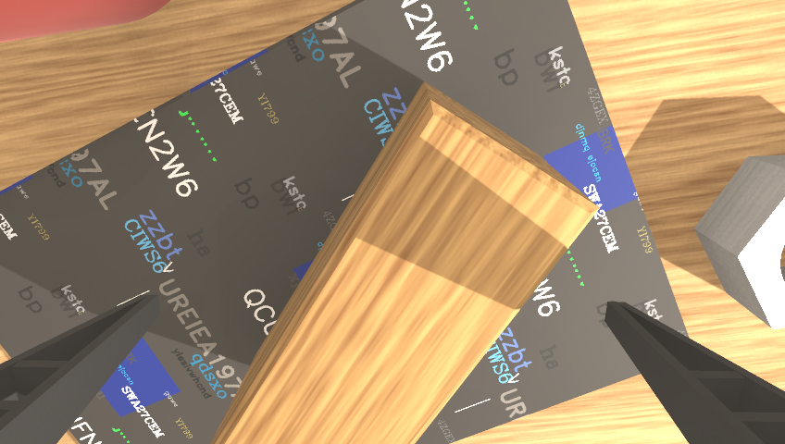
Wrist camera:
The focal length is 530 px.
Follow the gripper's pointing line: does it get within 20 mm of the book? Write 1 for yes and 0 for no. 0
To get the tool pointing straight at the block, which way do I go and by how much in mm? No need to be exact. right: 5, then up: 11
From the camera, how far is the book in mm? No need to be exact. 131
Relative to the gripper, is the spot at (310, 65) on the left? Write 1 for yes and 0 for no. 1
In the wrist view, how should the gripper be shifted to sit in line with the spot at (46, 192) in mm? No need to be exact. left: 86, then up: 13
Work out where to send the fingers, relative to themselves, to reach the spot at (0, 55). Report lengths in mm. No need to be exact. left: 98, then up: 46, then forward: 49
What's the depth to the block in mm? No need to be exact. 85
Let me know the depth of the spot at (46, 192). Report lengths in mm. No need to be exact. 133
